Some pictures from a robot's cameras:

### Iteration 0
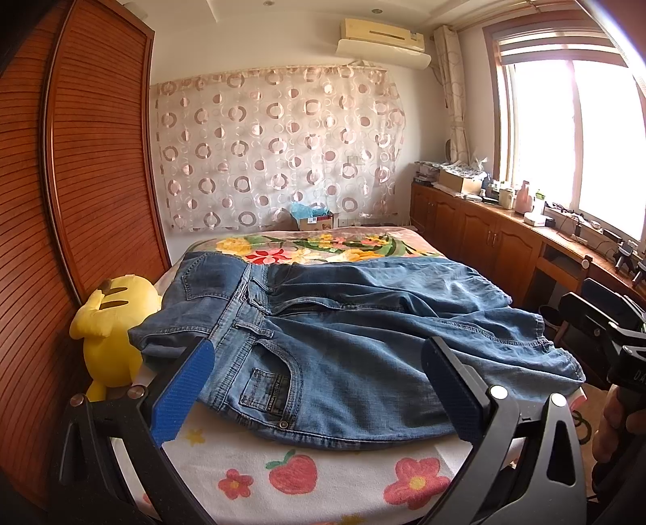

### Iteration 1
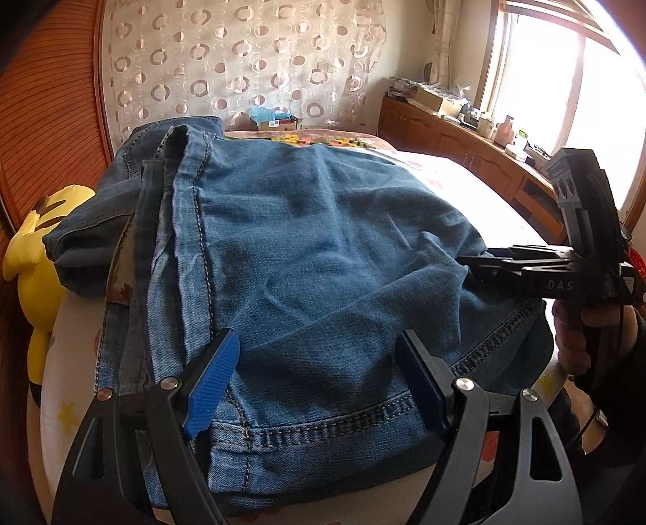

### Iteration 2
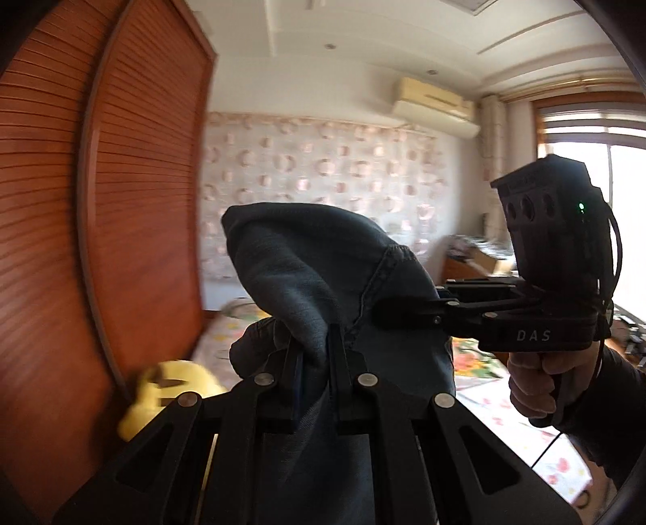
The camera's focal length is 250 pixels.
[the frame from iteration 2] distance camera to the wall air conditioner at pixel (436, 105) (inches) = 66.7
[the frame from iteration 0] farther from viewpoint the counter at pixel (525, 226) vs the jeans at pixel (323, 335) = counter
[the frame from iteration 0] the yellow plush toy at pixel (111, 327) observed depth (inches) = 16.8
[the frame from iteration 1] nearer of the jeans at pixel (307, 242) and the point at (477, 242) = jeans at pixel (307, 242)
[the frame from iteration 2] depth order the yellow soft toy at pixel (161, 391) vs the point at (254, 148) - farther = point at (254, 148)
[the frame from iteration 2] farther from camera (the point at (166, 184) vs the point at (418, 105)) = point at (418, 105)
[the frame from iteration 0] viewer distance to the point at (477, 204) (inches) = 58.8
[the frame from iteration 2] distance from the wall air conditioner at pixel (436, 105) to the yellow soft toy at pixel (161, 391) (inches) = 103.4
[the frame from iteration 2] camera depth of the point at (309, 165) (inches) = 77.5
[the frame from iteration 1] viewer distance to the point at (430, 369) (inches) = 3.1
